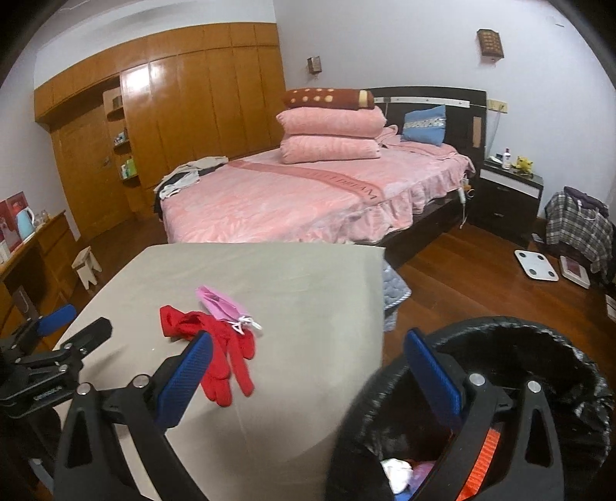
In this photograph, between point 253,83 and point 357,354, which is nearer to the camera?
point 357,354

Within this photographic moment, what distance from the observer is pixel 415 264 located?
1.135 meters

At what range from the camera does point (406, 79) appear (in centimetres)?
154.8

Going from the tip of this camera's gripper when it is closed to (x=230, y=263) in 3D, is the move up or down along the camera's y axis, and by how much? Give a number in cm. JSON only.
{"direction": "up", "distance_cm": 3.6}

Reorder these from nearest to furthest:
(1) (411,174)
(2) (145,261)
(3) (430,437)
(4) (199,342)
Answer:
(4) (199,342)
(3) (430,437)
(2) (145,261)
(1) (411,174)

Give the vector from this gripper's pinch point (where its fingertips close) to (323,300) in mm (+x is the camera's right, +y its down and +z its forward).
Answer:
(18, 14, 186)

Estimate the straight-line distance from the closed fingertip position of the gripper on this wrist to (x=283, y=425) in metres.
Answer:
0.125

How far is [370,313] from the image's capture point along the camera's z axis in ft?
0.965

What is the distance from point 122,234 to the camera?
7.542 ft

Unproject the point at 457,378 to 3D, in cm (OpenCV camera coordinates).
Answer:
(5.3, 4.1, 6.5)

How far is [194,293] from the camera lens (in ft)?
1.168

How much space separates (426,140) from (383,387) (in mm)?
1815

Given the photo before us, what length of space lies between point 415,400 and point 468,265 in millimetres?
1173

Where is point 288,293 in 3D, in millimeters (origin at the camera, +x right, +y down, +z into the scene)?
(-29, 43, 337)

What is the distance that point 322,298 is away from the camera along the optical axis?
0.318 meters

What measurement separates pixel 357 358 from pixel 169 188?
1.543 meters

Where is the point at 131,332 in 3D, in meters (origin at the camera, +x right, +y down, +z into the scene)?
(-0.284, 0.111, 0.288)

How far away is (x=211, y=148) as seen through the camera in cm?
272.1

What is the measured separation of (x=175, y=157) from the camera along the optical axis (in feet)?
8.119

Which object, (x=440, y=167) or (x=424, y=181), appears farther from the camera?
(x=440, y=167)

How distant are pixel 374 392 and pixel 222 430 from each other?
0.487 ft

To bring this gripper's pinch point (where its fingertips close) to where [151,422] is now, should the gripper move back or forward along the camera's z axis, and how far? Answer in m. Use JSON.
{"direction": "back", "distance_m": 0.084}

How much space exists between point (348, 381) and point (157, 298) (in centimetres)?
34.3

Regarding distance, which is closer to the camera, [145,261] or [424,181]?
[145,261]

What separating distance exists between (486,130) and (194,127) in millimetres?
3183

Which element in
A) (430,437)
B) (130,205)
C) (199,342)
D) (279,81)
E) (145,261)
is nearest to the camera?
(199,342)

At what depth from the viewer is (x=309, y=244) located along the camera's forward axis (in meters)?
0.441
